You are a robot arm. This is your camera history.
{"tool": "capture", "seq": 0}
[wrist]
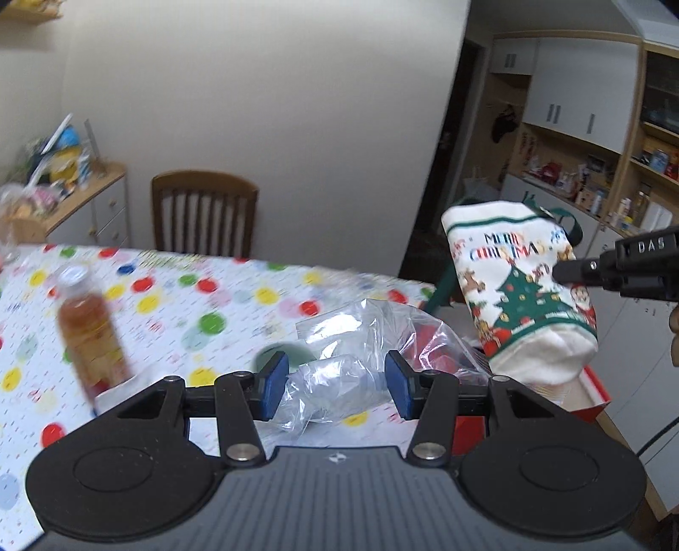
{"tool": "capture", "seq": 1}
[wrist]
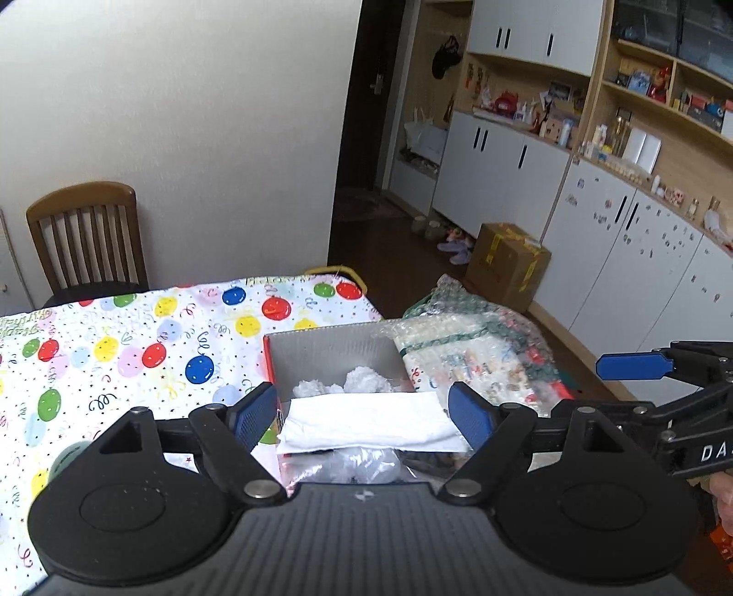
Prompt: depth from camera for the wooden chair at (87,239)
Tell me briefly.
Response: It's 88 cm away.

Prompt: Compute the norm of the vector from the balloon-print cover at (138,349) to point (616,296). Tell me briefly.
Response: Straight line: 187 cm.

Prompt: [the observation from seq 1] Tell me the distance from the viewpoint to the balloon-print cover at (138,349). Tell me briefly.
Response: 39 cm or so.

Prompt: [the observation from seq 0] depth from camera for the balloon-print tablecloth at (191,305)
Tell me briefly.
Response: About 50 cm.

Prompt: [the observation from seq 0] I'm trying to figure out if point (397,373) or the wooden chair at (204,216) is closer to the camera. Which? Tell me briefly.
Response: That's point (397,373).

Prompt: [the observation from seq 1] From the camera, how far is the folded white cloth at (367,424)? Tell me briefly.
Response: I'd say 23 cm.

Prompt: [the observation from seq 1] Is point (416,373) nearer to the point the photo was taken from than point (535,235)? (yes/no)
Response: yes

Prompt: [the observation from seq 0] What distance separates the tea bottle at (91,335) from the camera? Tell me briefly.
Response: 23 cm or so.

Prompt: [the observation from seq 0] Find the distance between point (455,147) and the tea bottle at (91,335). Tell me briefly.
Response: Estimated: 330 cm.

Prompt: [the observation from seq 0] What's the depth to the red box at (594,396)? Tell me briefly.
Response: Approximately 34 cm.

